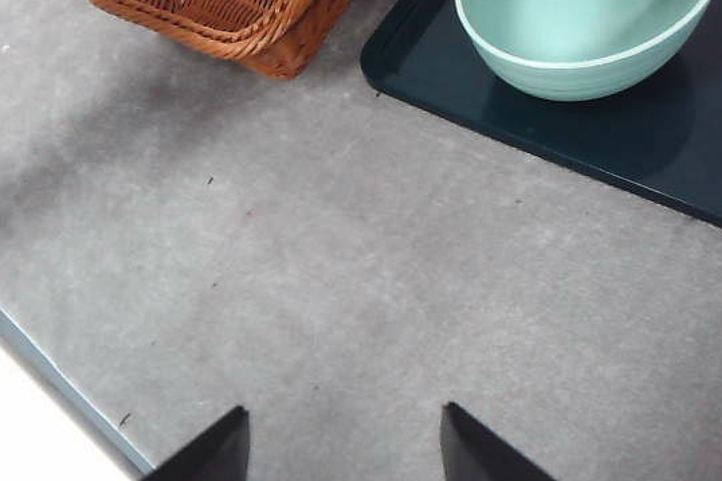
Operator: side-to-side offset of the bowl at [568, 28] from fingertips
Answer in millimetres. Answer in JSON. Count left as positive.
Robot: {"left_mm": -127}
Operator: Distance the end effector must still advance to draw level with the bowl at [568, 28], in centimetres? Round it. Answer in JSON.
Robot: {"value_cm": 27}
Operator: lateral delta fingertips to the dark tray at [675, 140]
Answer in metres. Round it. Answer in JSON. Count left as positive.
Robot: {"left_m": -0.16}
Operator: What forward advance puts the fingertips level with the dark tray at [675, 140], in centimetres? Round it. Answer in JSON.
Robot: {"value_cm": 20}
